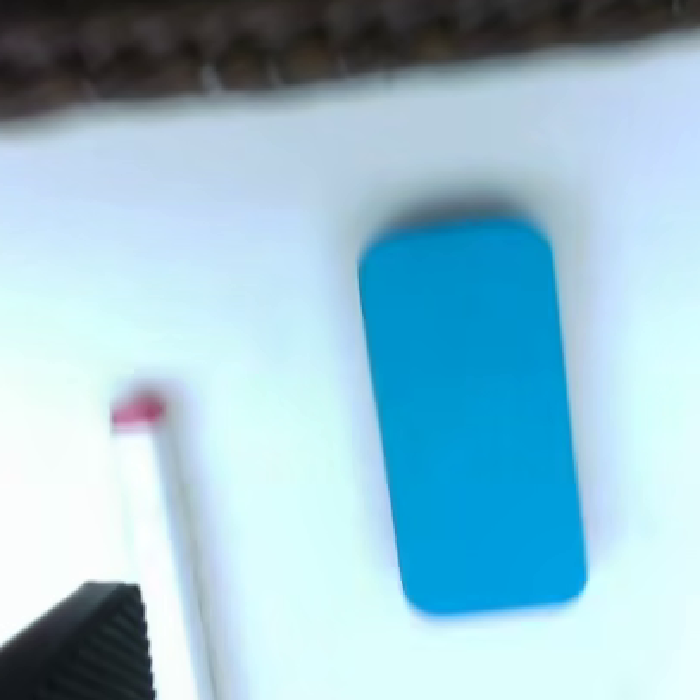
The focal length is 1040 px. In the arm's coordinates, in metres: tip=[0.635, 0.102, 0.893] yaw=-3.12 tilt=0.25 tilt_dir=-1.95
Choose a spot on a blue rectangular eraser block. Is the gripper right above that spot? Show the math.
Blue rectangular eraser block: pixel (469, 421)
Going straight down, the gripper lands at: (431, 375)
Gap right in the picture ≈ 0.009 m
Gap up in the picture ≈ -0.012 m
Picture right, in the arm's axes = (cos(yaw), sin(yaw)) = (cos(-3.12), sin(-3.12)) = (-1.000, -0.022)
Picture up, in the arm's axes = (-sin(yaw), cos(yaw)) = (0.022, -1.000)
Move = gap right · picture right + gap up · picture up = 0.009 · (-1.000, -0.022) + (-0.012) · (0.022, -1.000) = (-0.009, 0.012) m
Goal = tip + move = (0.635, 0.102) + (-0.009, 0.012) = (0.626, 0.114) m
Distance to move = √((-0.009)² + 0.012²) = 0.015 m
Lined up (within 0.02 m)? 0.015 < 0.02, so yes
